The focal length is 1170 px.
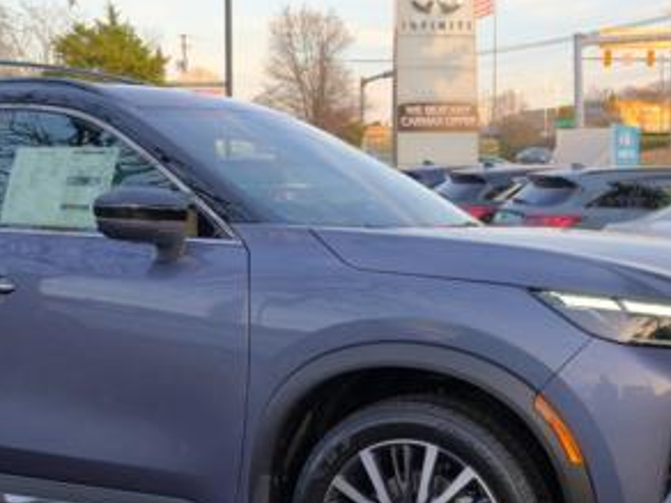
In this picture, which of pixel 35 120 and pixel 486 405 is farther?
pixel 35 120

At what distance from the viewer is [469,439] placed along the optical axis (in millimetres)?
3209

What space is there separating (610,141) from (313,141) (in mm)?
36852

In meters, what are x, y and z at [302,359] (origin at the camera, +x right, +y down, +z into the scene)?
(-0.10, 0.31, 3.37)

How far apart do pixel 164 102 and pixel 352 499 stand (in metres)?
1.55

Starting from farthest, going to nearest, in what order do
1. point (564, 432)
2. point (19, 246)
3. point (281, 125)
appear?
point (281, 125) → point (19, 246) → point (564, 432)

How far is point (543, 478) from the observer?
10.6 feet

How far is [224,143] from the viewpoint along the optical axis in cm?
395

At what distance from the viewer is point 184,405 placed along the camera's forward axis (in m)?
3.53

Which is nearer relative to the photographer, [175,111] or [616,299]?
[616,299]

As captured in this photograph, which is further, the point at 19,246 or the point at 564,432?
the point at 19,246

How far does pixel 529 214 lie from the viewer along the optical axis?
11756 millimetres

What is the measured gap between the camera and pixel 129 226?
350cm

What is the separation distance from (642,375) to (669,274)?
36cm

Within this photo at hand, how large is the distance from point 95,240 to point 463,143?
38264 millimetres

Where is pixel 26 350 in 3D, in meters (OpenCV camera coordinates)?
(-1.02, 0.32, 3.78)

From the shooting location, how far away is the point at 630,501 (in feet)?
10.0

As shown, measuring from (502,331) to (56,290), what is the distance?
1.46m

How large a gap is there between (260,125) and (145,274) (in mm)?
973

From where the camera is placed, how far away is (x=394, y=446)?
132 inches

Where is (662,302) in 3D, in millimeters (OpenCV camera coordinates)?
(854, 134, 3131)

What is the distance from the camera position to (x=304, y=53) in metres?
68.3

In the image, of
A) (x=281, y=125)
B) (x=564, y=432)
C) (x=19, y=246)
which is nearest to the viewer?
(x=564, y=432)
